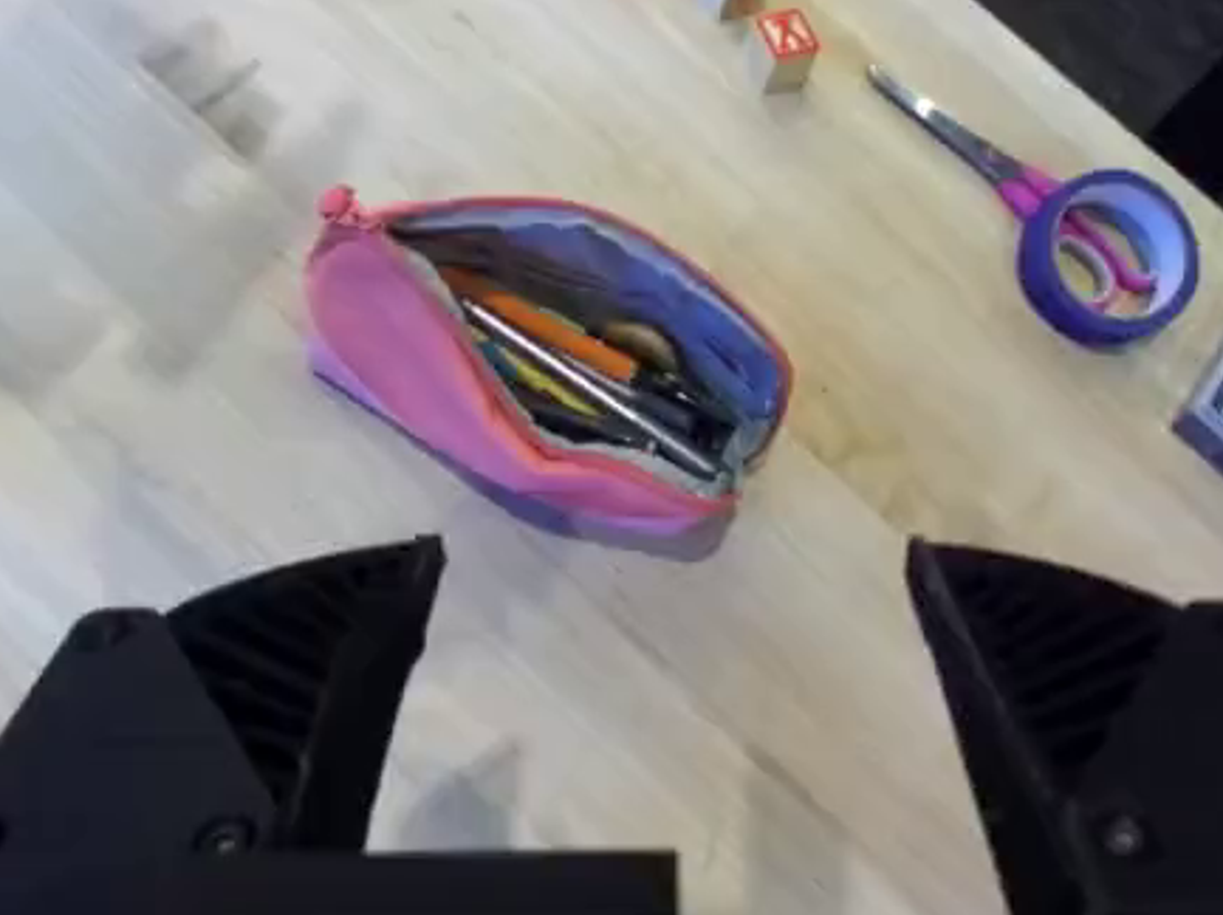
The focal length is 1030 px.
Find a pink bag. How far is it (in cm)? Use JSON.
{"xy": [555, 247], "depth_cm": 44.4}
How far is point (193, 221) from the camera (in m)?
0.506
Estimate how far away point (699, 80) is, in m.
0.591
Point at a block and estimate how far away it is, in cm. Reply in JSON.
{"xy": [780, 40], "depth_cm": 57.1}
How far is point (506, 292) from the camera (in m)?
0.485
